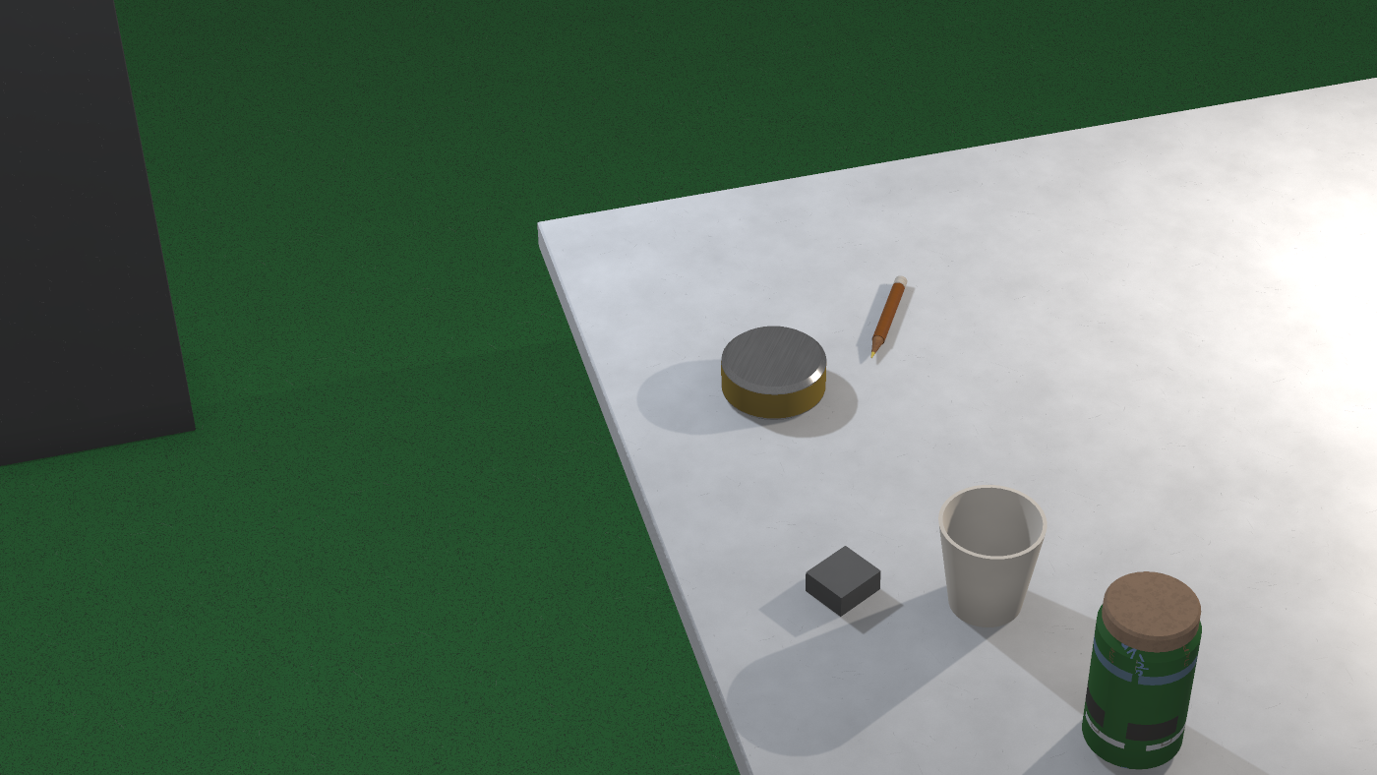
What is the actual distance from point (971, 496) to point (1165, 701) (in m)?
0.228

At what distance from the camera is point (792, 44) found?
12.089 feet

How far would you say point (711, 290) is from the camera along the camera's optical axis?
6.784ft

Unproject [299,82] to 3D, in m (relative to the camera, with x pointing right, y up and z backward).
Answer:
(-0.584, 0.459, -3.623)

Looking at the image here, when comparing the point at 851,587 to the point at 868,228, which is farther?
the point at 868,228

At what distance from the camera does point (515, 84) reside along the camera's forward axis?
3612 mm

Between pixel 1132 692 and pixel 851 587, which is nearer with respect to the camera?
pixel 1132 692

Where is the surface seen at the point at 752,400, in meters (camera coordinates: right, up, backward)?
(0.051, -0.011, -1.925)

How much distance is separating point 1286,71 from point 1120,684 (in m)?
2.204

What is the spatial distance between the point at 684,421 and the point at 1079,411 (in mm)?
318

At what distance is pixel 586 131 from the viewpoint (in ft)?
11.528

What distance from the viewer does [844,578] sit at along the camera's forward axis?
1.772 metres

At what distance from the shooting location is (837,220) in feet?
7.028

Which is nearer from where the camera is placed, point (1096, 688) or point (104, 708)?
point (1096, 688)

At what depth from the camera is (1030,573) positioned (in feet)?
5.687

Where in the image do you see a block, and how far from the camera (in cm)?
(843,580), 177.1 cm

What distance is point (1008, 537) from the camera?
177.2 cm

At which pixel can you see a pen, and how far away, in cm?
(888, 313), 202.4 cm
